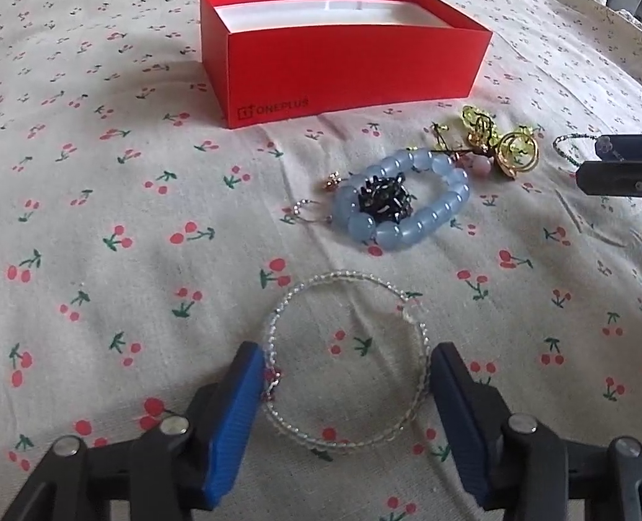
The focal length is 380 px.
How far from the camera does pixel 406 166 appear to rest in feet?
0.620

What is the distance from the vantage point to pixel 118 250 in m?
0.139

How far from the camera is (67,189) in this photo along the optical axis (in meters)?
0.151

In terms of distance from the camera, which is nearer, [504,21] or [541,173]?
[541,173]

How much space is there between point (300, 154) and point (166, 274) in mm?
89

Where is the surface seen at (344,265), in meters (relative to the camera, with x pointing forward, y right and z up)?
(0.147, 0.009, -0.002)

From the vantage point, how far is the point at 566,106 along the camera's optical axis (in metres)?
0.260

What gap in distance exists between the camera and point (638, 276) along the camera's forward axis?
15.3cm

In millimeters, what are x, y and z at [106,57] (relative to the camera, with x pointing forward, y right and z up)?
(230, -168, 154)

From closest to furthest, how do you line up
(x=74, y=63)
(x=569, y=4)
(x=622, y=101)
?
(x=74, y=63)
(x=622, y=101)
(x=569, y=4)

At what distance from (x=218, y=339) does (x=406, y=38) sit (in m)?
0.185

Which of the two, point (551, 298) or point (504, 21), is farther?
point (504, 21)

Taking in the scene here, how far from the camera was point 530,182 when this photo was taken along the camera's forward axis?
197mm

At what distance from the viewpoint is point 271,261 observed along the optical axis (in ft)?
0.479

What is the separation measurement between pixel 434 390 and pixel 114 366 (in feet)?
0.347

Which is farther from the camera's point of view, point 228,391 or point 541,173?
point 541,173

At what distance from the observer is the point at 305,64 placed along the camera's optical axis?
0.179 metres

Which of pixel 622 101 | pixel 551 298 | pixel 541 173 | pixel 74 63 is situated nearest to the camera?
pixel 551 298

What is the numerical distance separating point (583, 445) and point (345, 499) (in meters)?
0.067

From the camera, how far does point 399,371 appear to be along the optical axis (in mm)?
121

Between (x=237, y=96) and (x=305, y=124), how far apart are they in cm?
4.1

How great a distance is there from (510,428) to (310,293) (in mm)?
85

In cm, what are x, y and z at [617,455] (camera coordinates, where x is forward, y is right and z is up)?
(5.4, 6.2, -4.2)
